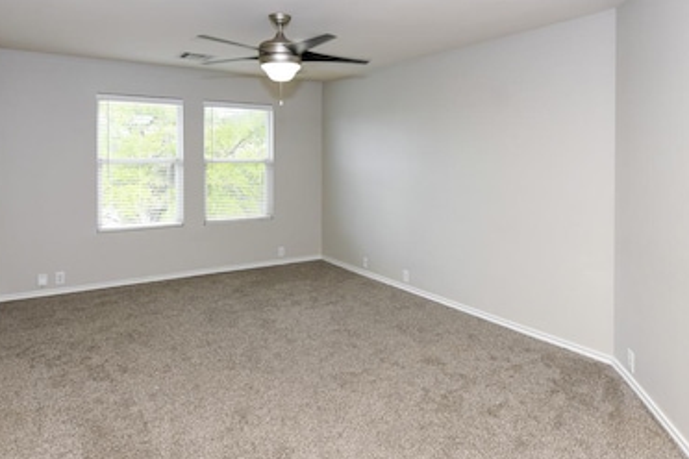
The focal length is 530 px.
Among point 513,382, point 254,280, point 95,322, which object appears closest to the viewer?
point 513,382

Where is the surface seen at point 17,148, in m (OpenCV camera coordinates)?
(-3.26, -0.82, 5.19)

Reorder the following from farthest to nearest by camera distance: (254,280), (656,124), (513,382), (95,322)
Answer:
(254,280) → (95,322) → (513,382) → (656,124)

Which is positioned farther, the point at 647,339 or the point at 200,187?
the point at 200,187

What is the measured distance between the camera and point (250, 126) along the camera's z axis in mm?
6601

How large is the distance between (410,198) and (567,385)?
263cm

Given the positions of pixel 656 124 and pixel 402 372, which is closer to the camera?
pixel 656 124

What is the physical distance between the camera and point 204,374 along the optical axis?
3728 millimetres

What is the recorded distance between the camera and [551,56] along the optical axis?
13.3 ft

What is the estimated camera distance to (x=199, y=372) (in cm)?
376

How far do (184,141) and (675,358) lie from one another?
5.09 meters

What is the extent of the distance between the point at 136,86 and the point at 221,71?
95 cm

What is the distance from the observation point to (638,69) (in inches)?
129

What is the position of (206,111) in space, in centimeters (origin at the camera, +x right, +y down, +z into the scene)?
(-166, -143, 620)

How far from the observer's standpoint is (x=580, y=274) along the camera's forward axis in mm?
4062

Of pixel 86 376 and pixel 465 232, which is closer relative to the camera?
pixel 86 376

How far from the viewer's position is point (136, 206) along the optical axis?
5971 mm

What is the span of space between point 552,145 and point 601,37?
2.84 feet

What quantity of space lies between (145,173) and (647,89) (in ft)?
16.4

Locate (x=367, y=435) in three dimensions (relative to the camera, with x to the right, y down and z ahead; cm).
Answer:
(12, 109, 299)

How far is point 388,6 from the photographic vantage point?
3.52 meters

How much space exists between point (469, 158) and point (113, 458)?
3626 millimetres

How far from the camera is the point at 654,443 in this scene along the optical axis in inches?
114
